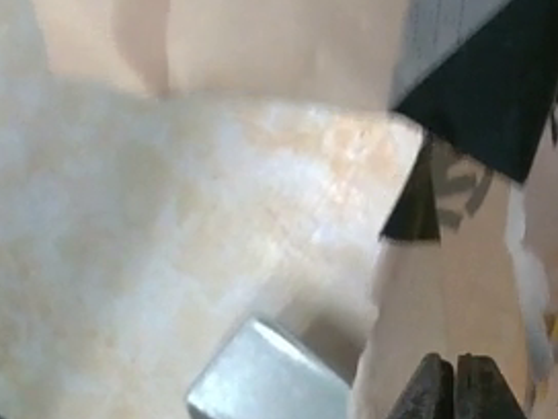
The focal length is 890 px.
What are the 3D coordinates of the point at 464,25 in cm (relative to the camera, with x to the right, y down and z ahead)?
(2.1, -2.1, 9.9)

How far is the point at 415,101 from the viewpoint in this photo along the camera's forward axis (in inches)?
3.96

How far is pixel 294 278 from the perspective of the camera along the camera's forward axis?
0.373 meters

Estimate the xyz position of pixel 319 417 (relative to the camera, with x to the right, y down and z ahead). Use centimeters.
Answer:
(1.7, 8.3, 35.6)

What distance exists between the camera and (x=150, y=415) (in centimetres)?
41.2

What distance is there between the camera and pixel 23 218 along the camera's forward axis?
44.6cm

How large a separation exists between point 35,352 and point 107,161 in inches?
3.87

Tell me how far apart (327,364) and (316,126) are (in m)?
0.095

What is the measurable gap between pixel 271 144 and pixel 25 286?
5.76 inches

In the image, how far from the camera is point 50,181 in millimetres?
437

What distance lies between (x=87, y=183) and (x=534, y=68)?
0.343 m

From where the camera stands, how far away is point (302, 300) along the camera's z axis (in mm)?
371

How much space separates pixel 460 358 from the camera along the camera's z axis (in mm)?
136

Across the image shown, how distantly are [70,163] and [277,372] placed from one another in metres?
0.147

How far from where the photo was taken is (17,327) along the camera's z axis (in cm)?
45.0

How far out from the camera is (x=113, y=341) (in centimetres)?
42.1

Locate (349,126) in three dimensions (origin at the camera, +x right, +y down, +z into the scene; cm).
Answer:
(2.9, -3.3, 35.9)
